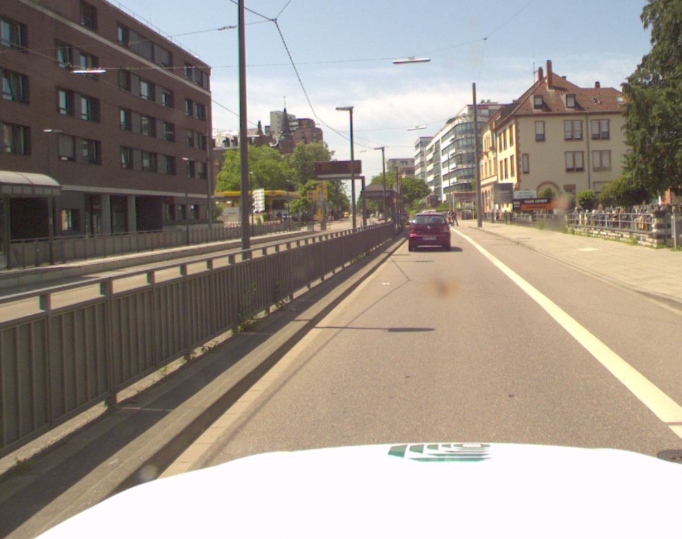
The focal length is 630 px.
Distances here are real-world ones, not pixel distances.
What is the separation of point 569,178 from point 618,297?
58378mm

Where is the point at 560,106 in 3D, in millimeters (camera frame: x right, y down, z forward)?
(23755, -17270, 63872)

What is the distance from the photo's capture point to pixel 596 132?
63.3 m

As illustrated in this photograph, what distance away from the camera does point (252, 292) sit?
853 cm

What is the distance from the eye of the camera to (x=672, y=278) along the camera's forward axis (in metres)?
11.4

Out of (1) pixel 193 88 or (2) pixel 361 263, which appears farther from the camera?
(1) pixel 193 88

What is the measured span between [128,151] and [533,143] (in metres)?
39.2

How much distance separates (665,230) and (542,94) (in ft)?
172

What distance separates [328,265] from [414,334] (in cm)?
670

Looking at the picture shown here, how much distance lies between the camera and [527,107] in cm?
6411

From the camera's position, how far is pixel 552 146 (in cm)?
6370

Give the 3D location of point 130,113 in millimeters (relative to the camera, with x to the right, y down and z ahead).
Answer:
(-15756, -11934, 49892)

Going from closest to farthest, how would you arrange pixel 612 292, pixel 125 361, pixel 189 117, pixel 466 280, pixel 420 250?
pixel 125 361, pixel 612 292, pixel 466 280, pixel 420 250, pixel 189 117

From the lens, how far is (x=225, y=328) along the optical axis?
7.72 m

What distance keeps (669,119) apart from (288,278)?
842 inches

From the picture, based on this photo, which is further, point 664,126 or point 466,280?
point 664,126

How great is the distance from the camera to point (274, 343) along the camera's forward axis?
272 inches

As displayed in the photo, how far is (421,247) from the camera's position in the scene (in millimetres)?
25508

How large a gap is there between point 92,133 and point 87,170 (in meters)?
2.55

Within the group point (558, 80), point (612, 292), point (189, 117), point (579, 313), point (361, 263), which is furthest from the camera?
point (558, 80)

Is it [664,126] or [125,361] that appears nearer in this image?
[125,361]

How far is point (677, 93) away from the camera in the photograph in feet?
81.8

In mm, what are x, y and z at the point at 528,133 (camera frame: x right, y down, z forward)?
(20112, -14227, 63815)
